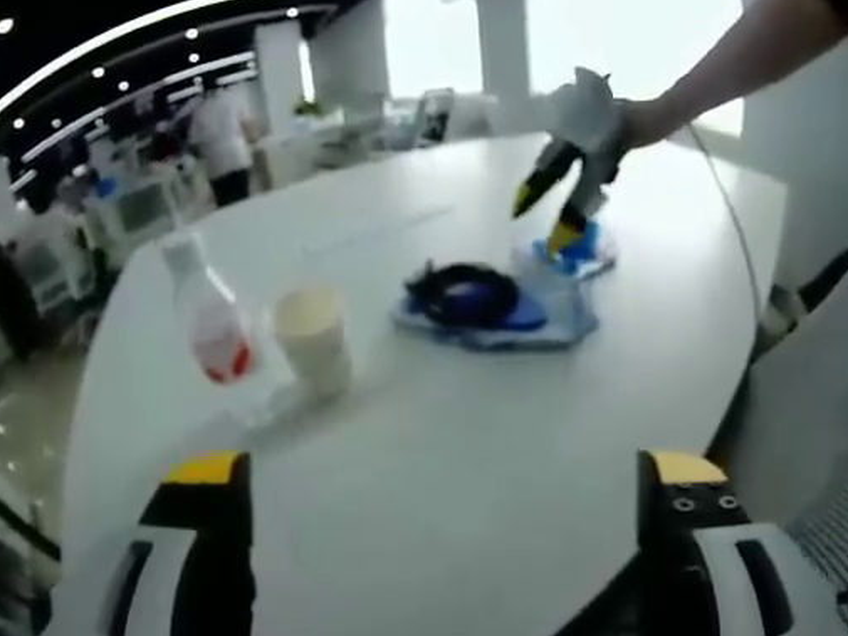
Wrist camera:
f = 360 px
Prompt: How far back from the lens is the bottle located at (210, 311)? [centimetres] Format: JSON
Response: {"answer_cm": 21.4}

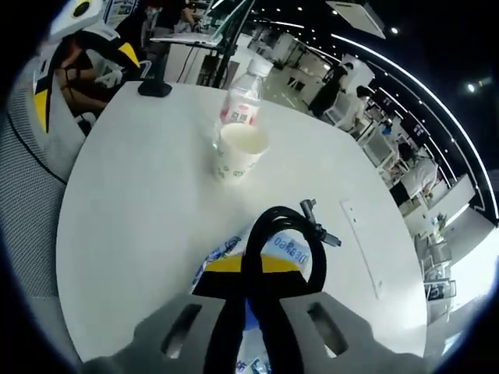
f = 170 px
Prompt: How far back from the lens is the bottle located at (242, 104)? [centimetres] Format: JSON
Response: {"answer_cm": 23.0}

